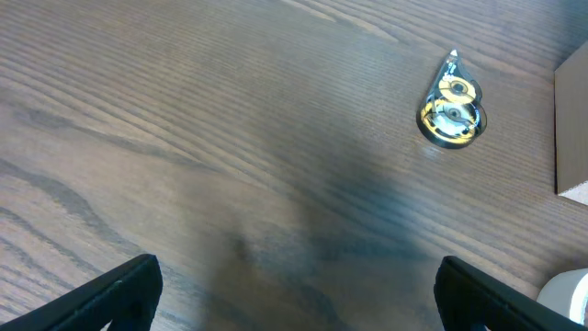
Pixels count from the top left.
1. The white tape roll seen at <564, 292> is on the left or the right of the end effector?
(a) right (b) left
a
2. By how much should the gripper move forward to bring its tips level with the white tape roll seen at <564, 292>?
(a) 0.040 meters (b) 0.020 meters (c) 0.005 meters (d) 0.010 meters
a
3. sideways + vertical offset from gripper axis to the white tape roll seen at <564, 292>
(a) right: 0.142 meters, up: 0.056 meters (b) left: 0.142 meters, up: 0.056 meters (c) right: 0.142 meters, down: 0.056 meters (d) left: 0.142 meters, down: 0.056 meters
c
